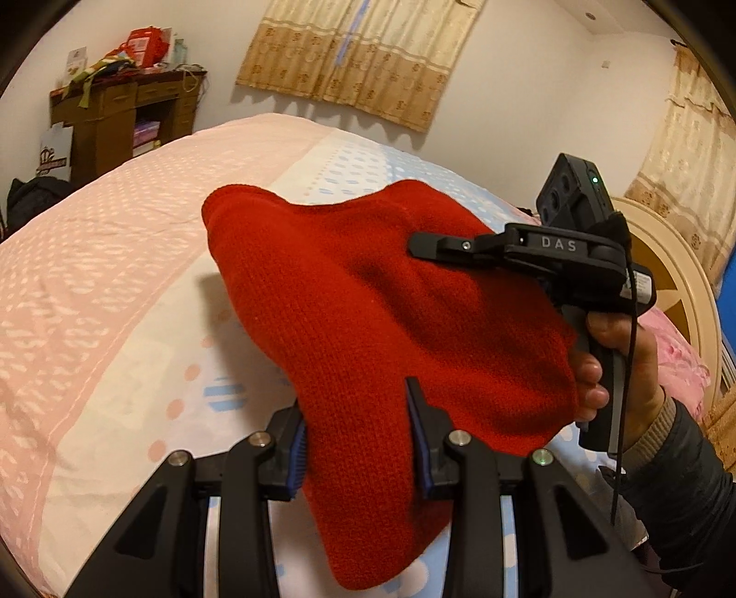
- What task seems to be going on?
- Handling or folding a garment
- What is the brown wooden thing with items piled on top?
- It is a wooden desk or dresser with drawers.
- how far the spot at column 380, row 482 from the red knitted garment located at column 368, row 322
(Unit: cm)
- 6.2 centimeters
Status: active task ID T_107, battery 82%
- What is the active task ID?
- The active task ID is T_107.
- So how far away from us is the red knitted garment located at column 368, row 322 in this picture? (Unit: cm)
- 11.3 centimeters
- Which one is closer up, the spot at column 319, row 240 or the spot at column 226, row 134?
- the spot at column 319, row 240
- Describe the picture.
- In a bedroom, a red knitted item is held above a bed with a patterned cover by a black gripper and a second hand-held gripping device.
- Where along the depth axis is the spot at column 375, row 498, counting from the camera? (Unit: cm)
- 7.6 centimeters
